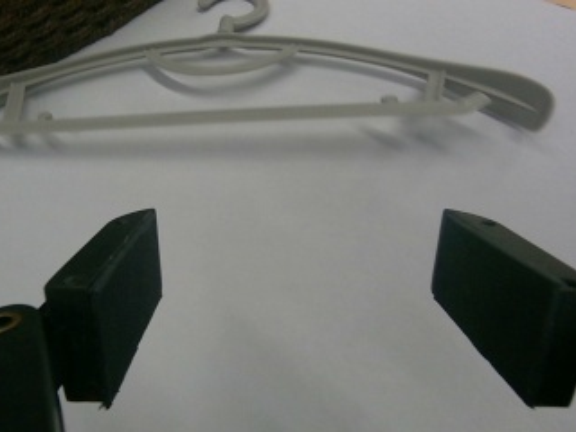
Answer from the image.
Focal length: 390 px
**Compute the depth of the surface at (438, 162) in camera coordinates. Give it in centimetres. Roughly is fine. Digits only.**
25

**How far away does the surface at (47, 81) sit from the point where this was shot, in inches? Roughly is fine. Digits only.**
12

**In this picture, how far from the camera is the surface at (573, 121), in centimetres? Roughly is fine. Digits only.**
27

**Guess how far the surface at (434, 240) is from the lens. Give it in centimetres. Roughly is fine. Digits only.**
22

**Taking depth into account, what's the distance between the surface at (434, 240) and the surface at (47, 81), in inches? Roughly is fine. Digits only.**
12

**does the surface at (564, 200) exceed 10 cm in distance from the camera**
yes

